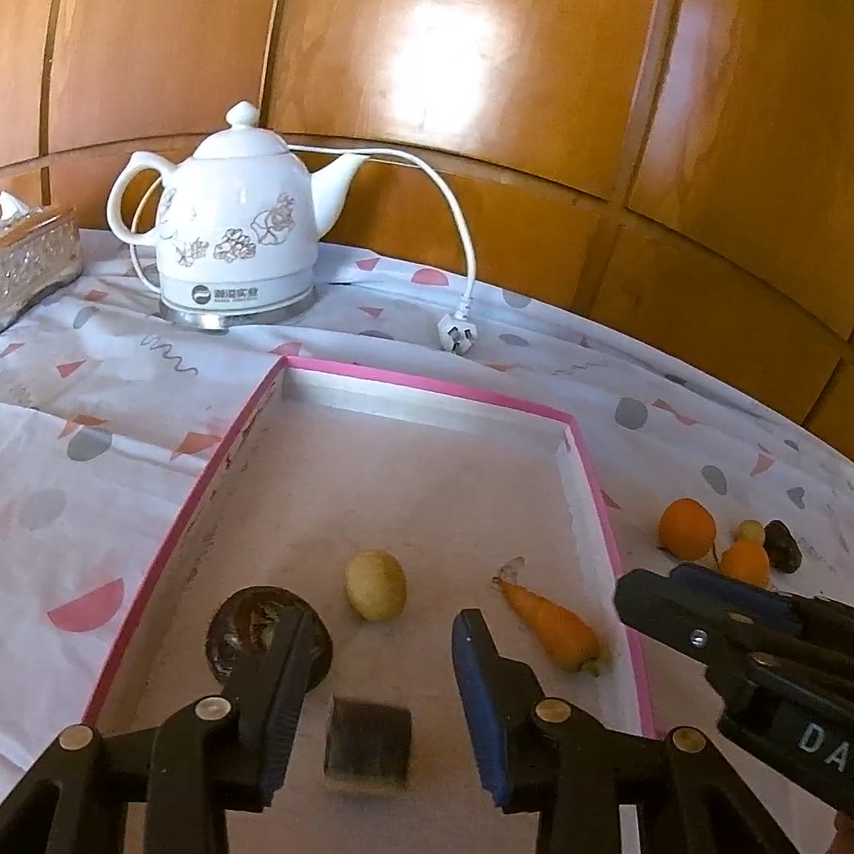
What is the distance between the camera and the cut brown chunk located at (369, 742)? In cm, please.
13

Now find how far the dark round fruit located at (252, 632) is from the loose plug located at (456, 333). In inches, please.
12

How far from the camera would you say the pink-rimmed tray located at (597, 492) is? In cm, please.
22

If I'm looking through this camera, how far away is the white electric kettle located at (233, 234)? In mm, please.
306

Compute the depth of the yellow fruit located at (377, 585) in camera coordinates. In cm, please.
18

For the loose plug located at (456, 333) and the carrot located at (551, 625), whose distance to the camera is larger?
loose plug

